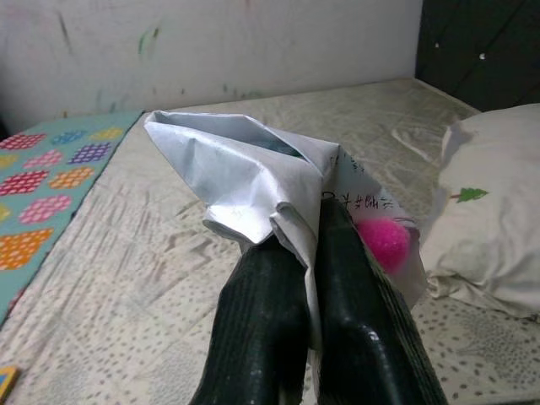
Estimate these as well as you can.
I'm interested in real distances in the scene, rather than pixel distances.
Can you estimate how far the point at (203, 348) is from the point at (456, 169)? Roughly 21.3 inches
Give me the direct distance from the point at (450, 359) to the point at (526, 380). Roughly 3.3 inches
How far into the scene is the point at (416, 131), counting from the camera? Roughly 41.5 inches
